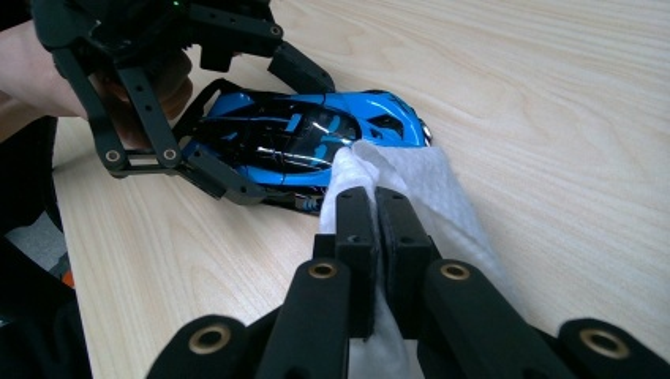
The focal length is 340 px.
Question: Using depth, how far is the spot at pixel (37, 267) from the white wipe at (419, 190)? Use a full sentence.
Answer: The vector from the spot at pixel (37, 267) to the white wipe at (419, 190) has a length of 50 cm.

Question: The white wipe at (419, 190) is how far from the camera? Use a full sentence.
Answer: Seen from the camera, the white wipe at (419, 190) lies at a depth of 12 cm.

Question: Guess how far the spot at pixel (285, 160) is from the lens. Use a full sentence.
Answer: From the lens, the spot at pixel (285, 160) is about 17 cm away.

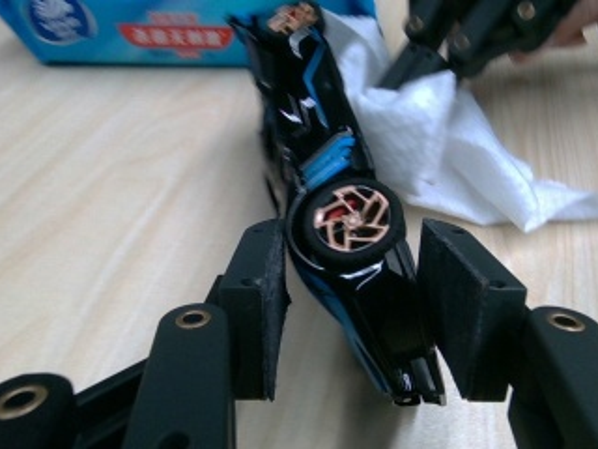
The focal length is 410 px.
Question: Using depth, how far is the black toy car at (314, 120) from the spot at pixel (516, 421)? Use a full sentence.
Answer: The vector from the black toy car at (314, 120) to the spot at pixel (516, 421) has a length of 8 cm.

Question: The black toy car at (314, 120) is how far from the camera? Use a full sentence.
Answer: Seen from the camera, the black toy car at (314, 120) lies at a depth of 11 cm.

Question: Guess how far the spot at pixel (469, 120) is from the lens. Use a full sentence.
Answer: From the lens, the spot at pixel (469, 120) is about 16 cm away.

